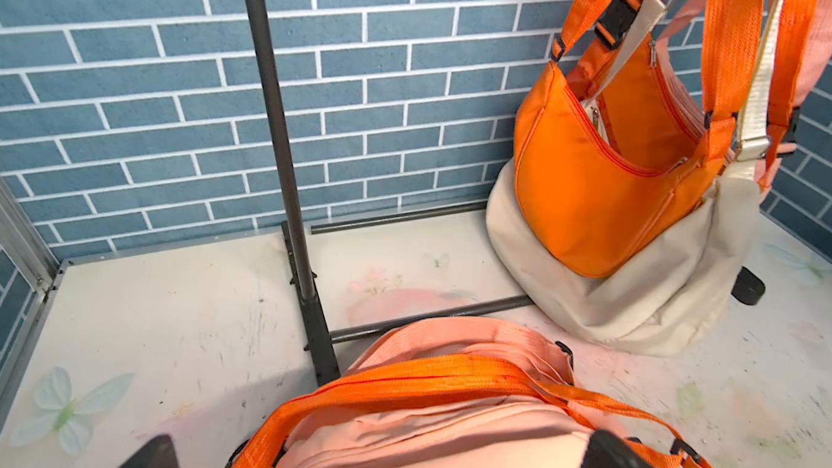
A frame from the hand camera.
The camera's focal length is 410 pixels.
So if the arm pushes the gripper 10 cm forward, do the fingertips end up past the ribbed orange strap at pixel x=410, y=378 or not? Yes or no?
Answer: no
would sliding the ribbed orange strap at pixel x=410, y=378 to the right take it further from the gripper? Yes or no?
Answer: yes
